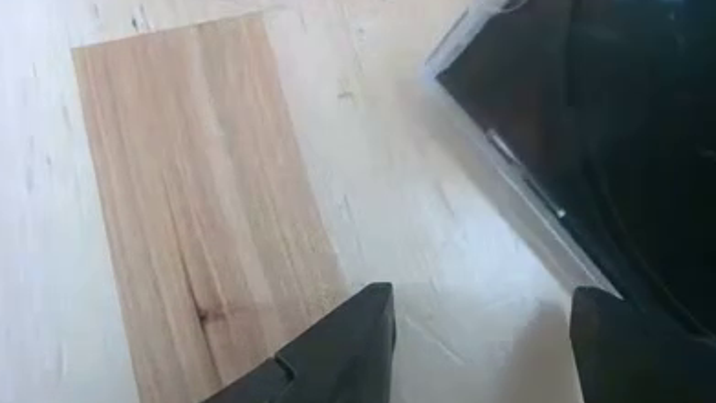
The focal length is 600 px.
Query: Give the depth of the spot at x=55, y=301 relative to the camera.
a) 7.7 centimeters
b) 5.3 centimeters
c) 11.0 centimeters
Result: c
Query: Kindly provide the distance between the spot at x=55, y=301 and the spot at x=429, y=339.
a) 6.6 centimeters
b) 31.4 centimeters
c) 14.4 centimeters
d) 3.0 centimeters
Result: a
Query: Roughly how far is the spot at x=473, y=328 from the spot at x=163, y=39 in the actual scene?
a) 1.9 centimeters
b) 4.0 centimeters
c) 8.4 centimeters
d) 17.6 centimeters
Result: c
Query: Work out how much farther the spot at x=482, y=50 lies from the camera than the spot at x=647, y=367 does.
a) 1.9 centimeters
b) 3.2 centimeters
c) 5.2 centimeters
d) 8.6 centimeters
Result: c
